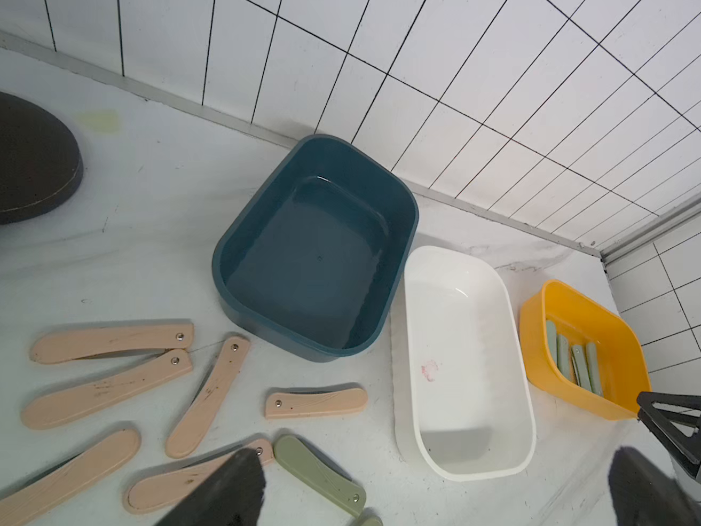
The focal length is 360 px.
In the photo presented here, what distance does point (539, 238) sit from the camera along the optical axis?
0.651 metres

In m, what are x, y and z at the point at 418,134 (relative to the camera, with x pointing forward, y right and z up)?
(0.520, 0.102, 0.178)

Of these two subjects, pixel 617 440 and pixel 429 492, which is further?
pixel 617 440

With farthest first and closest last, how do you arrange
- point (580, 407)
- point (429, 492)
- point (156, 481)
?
1. point (580, 407)
2. point (429, 492)
3. point (156, 481)

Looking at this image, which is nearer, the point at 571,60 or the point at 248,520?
the point at 248,520

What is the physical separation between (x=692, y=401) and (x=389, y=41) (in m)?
0.505

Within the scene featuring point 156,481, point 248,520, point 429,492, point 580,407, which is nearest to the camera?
point 248,520

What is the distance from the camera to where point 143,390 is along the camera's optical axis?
1.073ft

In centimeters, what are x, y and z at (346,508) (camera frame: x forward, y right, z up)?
(33.6, -0.1, -20.9)

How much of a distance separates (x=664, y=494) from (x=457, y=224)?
53.0cm

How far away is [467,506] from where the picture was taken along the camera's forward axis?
1.247ft

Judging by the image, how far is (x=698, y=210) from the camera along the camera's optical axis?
59.5cm

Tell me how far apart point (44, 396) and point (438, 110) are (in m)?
0.476

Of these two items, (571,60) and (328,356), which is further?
(571,60)

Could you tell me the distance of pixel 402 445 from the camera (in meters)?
0.360

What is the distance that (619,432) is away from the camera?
0.514m

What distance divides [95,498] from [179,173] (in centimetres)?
27.6

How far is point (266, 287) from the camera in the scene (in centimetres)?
40.3

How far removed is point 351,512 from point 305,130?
436mm

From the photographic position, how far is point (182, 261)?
388mm

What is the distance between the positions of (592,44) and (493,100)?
0.432 feet

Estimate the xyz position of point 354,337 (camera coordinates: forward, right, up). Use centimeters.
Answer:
(40.0, 0.8, -7.6)

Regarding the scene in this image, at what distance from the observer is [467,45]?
0.412m
